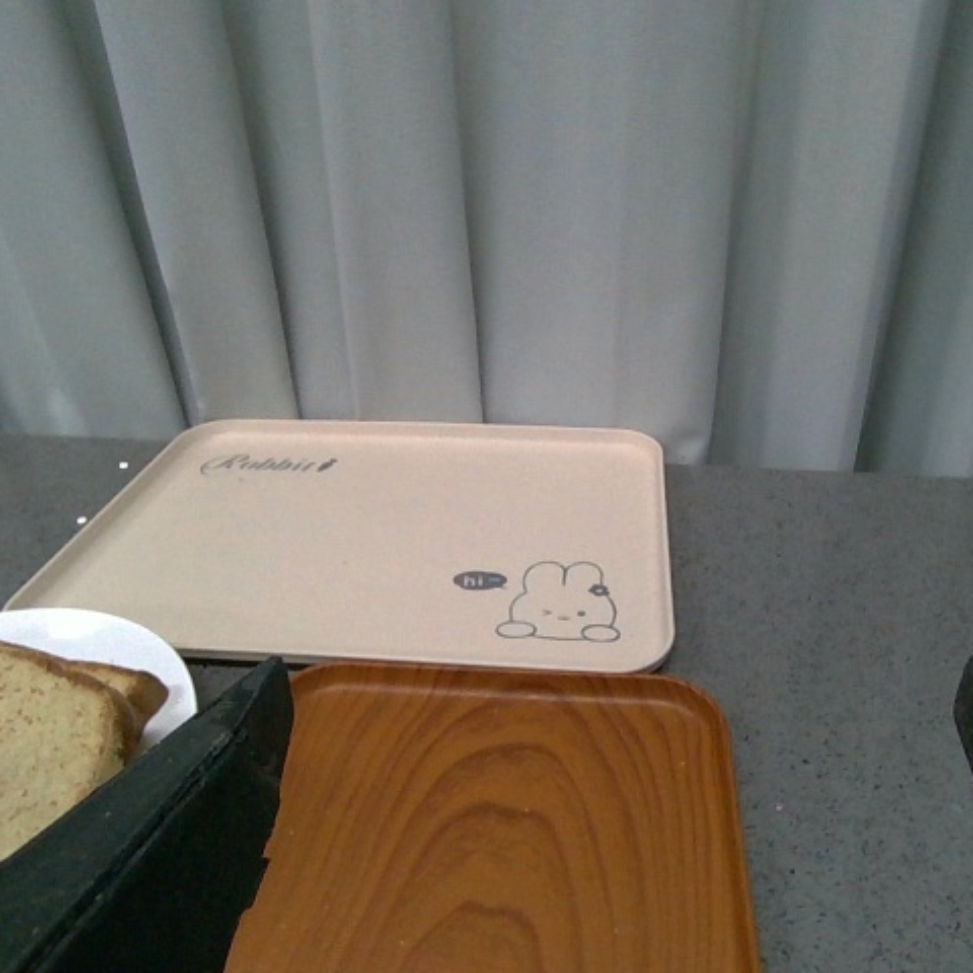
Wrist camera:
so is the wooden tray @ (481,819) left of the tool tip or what yes
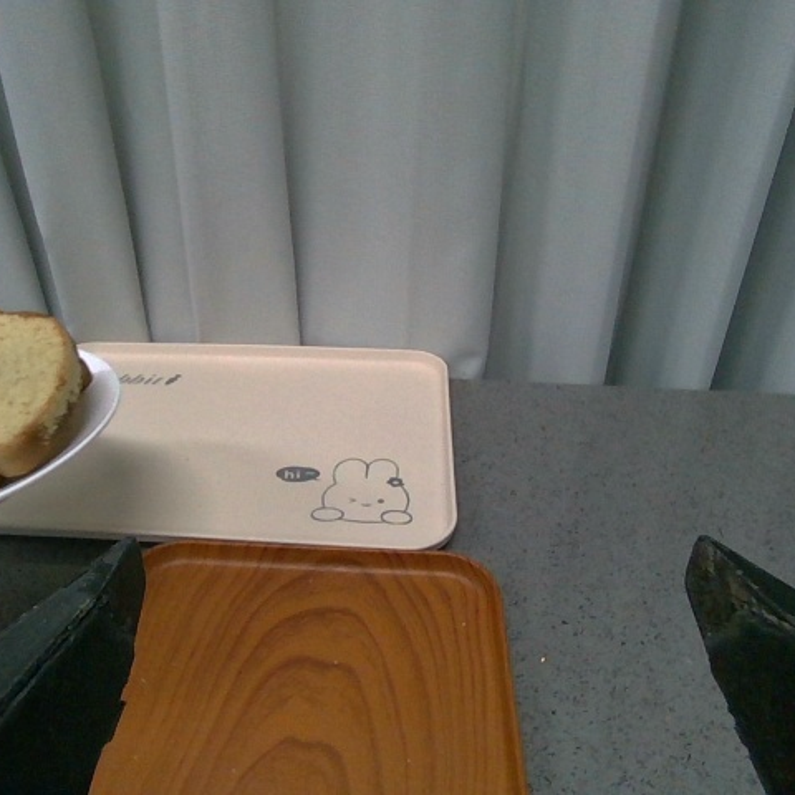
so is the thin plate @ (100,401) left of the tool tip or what yes
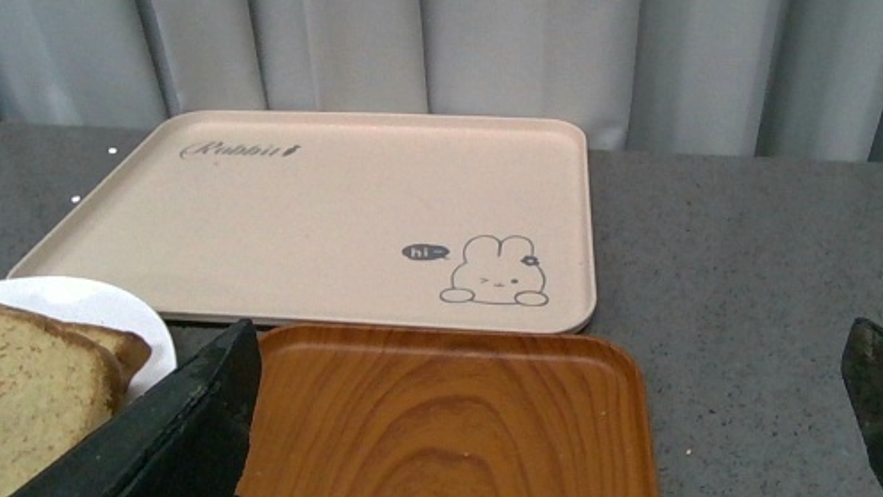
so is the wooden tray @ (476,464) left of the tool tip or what yes
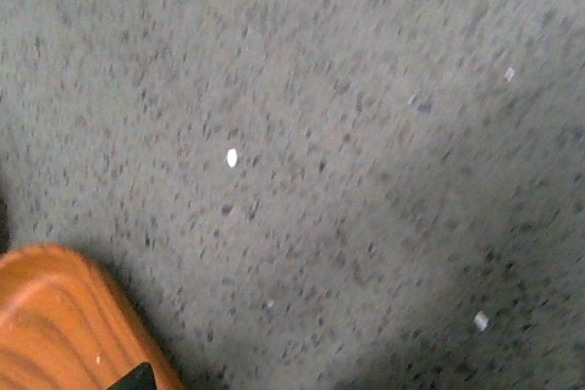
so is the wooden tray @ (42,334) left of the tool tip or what yes
